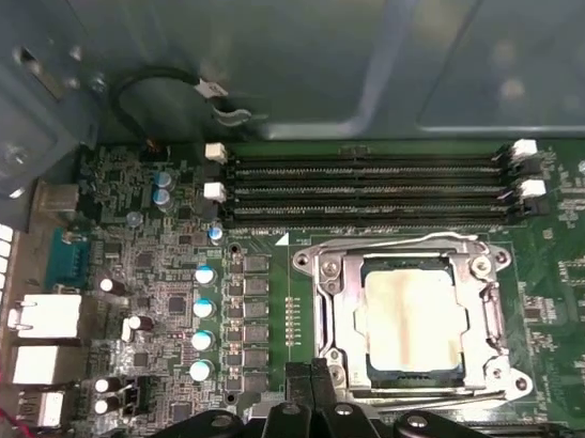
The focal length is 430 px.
> camera to the spot at pixel (x=70, y=321) distance pls
Roughly is fine.
16 cm
> Hey, which is nearer the camera, the spot at pixel (x=44, y=77) or the spot at pixel (x=40, y=312)?
the spot at pixel (x=44, y=77)
> How far are the spot at pixel (x=70, y=321) and the spot at pixel (x=290, y=165) from each other? Roughly is fine.
12 cm
> please estimate depth for the spot at pixel (x=354, y=307)
Roughly is fine.
19 cm
> Estimate depth: the spot at pixel (x=290, y=165). Roughly is fine.
21 cm
> Please tell me the depth of the spot at pixel (x=389, y=435) as seen from the camera. Roughly is fine.
11 cm
> I want to know how far the spot at pixel (x=249, y=30) is from the spot at pixel (x=354, y=307). Roughly is fine.
12 cm
